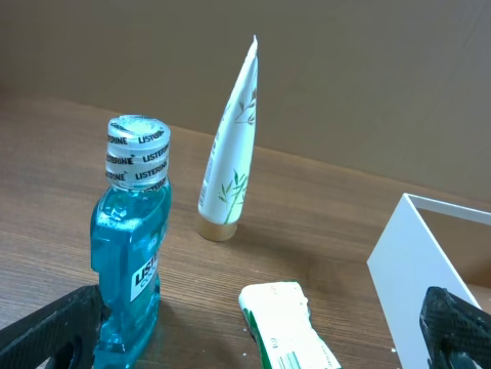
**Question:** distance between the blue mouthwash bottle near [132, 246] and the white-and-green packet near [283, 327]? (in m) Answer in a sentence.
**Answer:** As the crow flies, the blue mouthwash bottle near [132, 246] to the white-and-green packet near [283, 327] is 0.142 meters.

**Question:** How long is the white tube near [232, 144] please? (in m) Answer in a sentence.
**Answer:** A ruler laid along the white tube near [232, 144] would read about 0.211 meters.

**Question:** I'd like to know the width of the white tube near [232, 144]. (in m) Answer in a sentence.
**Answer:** The width across the white tube near [232, 144] works out to 0.038 meters.

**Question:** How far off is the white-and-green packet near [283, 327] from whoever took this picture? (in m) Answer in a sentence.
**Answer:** From where the picture was taken, the white-and-green packet near [283, 327] is about 0.256 meters away.

